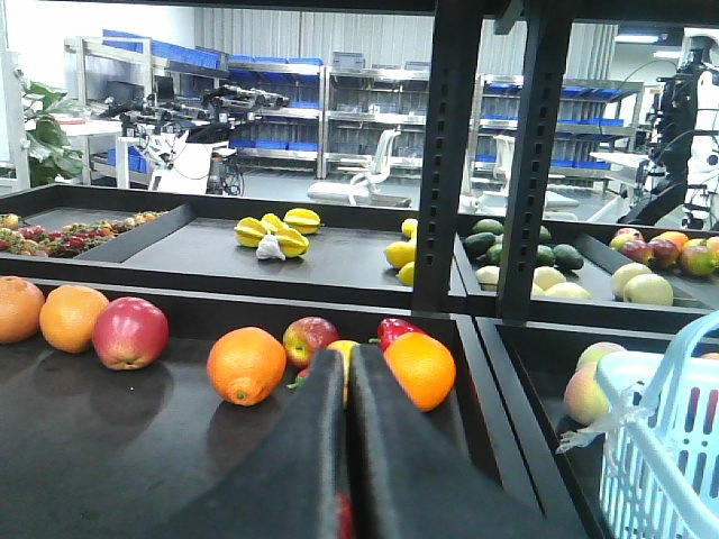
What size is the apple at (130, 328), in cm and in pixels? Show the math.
True size ~ 9.6 cm
Opposite edges: (130, 297), (130, 370)
Apparent size = 370 - 297 = 73 px
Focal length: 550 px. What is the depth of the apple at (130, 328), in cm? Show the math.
Distance from the camera = focal length * true size / apparent size = 550 * 9.6 / 73 = 72.3 cm
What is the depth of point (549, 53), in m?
0.739
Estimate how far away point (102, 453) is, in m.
0.583
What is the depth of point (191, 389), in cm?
71.7
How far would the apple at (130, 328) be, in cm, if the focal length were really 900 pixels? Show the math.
Distance from the camera = focal length * true size / apparent size = 900 * 9.6 / 73 = 118.4 cm
